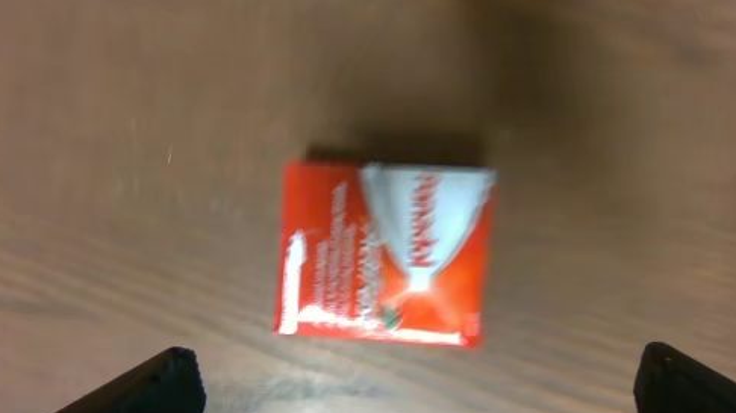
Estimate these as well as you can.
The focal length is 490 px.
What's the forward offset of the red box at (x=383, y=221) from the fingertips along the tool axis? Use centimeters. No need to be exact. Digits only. 10
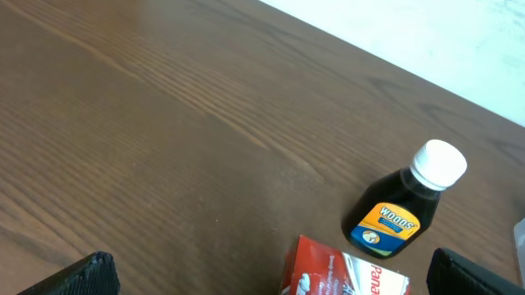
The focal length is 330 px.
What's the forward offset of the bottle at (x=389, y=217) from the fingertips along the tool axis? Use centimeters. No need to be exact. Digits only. 13
